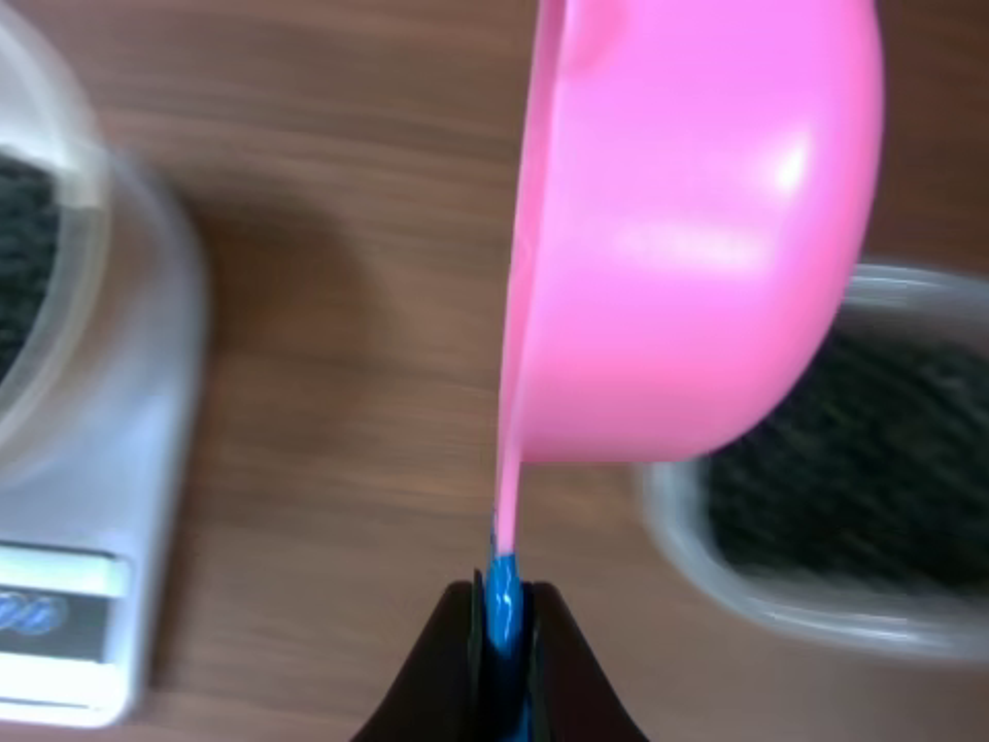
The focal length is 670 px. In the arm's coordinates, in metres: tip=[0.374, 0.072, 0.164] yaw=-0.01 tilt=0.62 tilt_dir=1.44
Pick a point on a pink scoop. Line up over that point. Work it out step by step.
Pink scoop: at (705, 122)
Spot straight below the gripper: (467, 538)
Gap right in the image ≈ 0.019 m
Gap up in the image ≈ 0.056 m
Image right, in the arm's axes = (cos(yaw), sin(yaw)) = (cos(-0.01), sin(-0.01)) = (1.000, -0.010)
Image up, in the arm's axes = (-sin(yaw), cos(yaw)) = (0.010, 1.000)
Move = gap right × image right + gap up × image up = 0.019 × (1.000, -0.010) + 0.056 × (0.010, 1.000) = (0.020, 0.056) m
New position = tip + move = (0.374, 0.072) + (0.020, 0.056) = (0.394, 0.128) m
Length of the move = √(0.020² + 0.056²) = 0.059 m
Lined up to begin with (within 0.02 m)? 0.059 ≥ 0.02, so no
